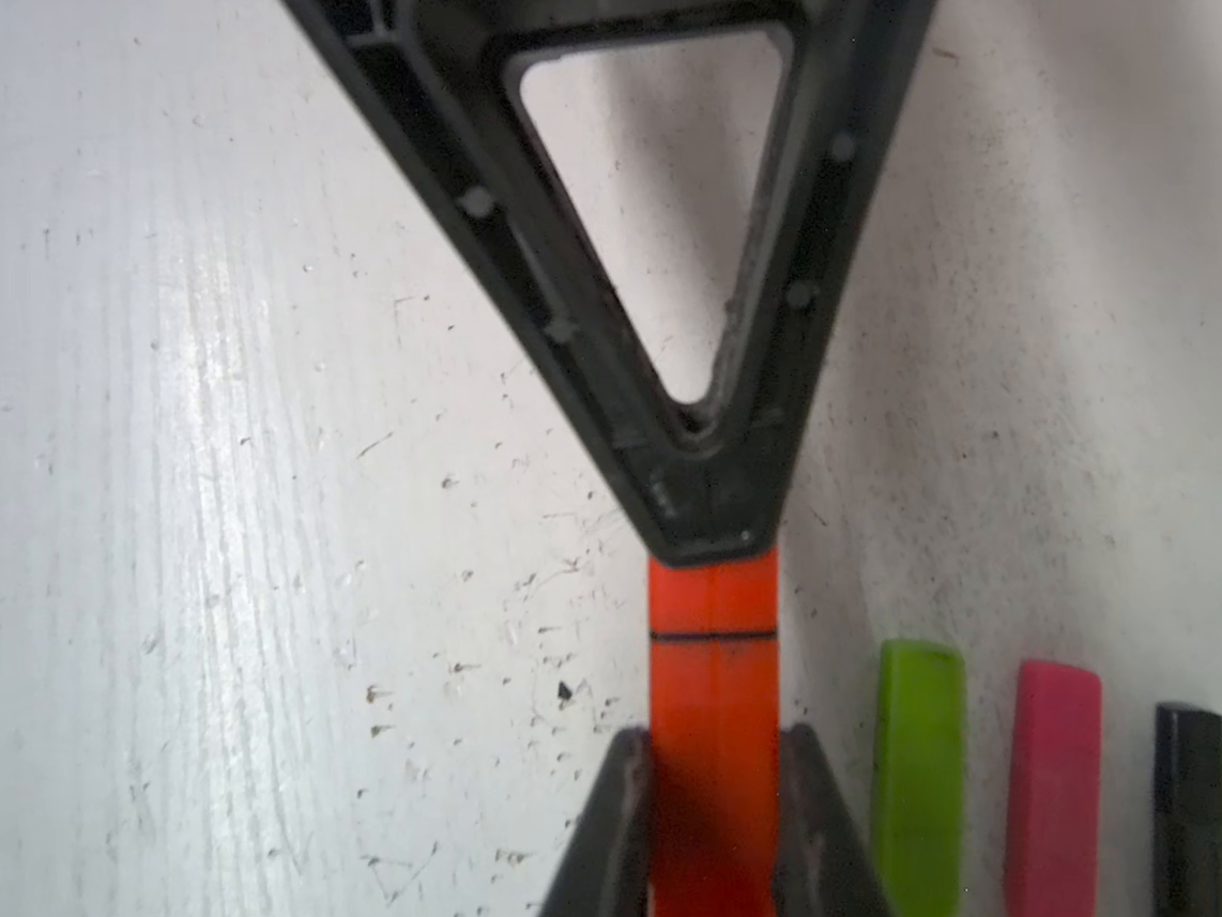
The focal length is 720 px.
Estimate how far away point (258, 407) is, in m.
0.159
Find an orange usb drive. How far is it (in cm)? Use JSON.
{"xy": [713, 685], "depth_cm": 9.3}
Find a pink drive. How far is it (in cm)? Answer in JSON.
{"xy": [1053, 806], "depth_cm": 16.8}
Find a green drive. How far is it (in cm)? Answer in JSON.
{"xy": [921, 786], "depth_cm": 16.3}
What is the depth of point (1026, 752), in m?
0.172
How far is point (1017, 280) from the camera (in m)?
0.205
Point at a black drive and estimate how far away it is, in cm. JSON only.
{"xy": [1193, 828], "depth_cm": 17.5}
